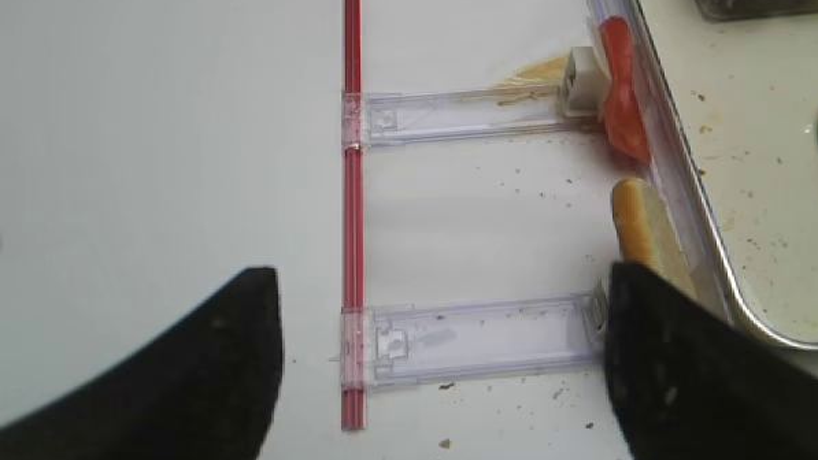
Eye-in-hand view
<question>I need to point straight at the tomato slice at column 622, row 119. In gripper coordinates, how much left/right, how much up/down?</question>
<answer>In the gripper frame, pointing the fingers straight at the tomato slice at column 622, row 119 calls for a shift of 98 millimetres right and 41 millimetres down.</answer>
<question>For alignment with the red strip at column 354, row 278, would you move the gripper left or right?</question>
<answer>With respect to the fingers, the red strip at column 354, row 278 is located on the left.</answer>
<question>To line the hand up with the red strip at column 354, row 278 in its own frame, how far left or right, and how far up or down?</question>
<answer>The in-plane displacement from the gripper axis to the red strip at column 354, row 278 amounts to 44 millimetres left and 117 millimetres down.</answer>
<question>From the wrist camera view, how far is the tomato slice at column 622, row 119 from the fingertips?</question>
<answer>The separation between the fingertips and the tomato slice at column 622, row 119 measures 258 millimetres.</answer>
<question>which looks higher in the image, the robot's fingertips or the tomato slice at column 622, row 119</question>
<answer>The tomato slice at column 622, row 119 is higher in the image.</answer>
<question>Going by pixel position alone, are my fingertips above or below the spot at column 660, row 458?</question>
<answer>In the frame, the fingertips are above the spot at column 660, row 458.</answer>
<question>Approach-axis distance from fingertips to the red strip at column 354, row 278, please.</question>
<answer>The approach depth from the fingertips to the red strip at column 354, row 278 is about 202 millimetres.</answer>
